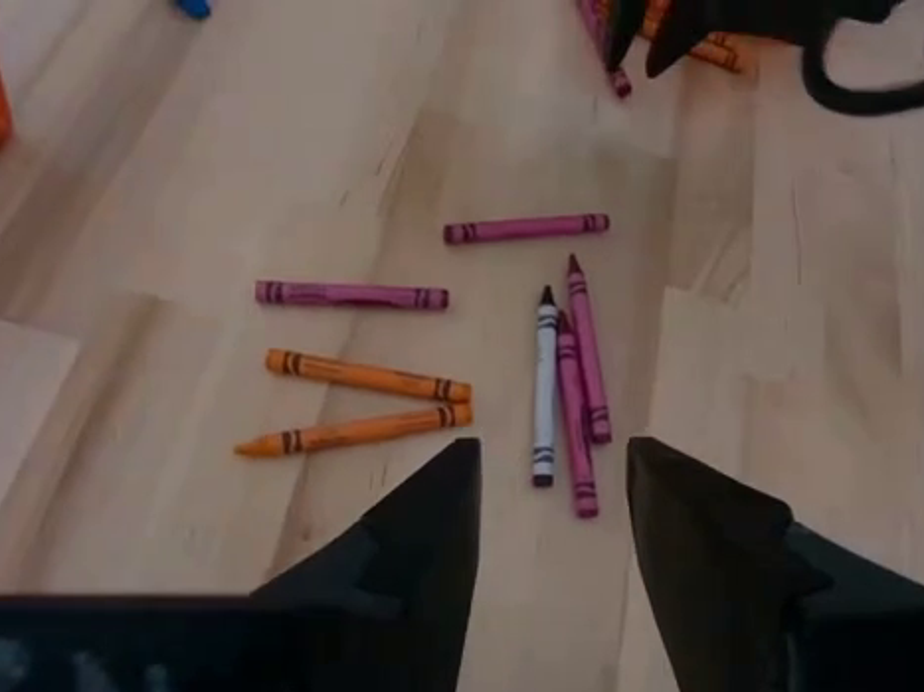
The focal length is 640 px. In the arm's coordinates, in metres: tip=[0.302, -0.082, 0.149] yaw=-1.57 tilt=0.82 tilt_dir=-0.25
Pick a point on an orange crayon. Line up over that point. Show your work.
Orange crayon: pixel (452, 416)
Going straight down, the gripper lands at: (432, 578)
Offset right in the picture ≈ 0.004 m
Offset up in the picture ≈ 0.062 m
Picture right, in the arm's axes = (cos(yaw), sin(yaw)) = (cos(-1.57), sin(-1.57)) = (0.001, -1.000)
Picture up, in the arm's axes = (-sin(yaw), cos(yaw)) = (1.000, 0.001)
Move = offset right * picture right + offset up * picture up = 0.004 * (0.001, -1.000) + 0.062 * (1.000, 0.001) = (0.062, -0.004) m
Goal = tip + move = (0.302, -0.082) + (0.062, -0.004) = (0.364, -0.086) m
Distance to move = sqrt(0.062^2 + (-0.004)^2) = 0.062 m
Lined up already (within 0.02 m)? 0.062 >= 0.02, so no
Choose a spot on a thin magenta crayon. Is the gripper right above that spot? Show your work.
Thin magenta crayon: pixel (566, 343)
Going straight down, the gripper lands at: (432, 578)
Offset right in the picture ≈ 0.054 m
Offset up in the picture ≈ 0.101 m
Picture right, in the arm's axes = (cos(yaw), sin(yaw)) = (cos(-1.57), sin(-1.57)) = (0.001, -1.000)
Picture up, in the arm's axes = (-sin(yaw), cos(yaw)) = (1.000, 0.001)
Move = offset right * picture right + offset up * picture up = 0.054 * (0.001, -1.000) + 0.101 * (1.000, 0.001) = (0.101, -0.054) m
Goal = tip + move = (0.302, -0.082) + (0.101, -0.054) = (0.403, -0.136) m
Distance to move = sqrt(0.101^2 + (-0.054)^2) = 0.115 m
Lined up (within 0.02 m)? 0.115 >= 0.02, so no
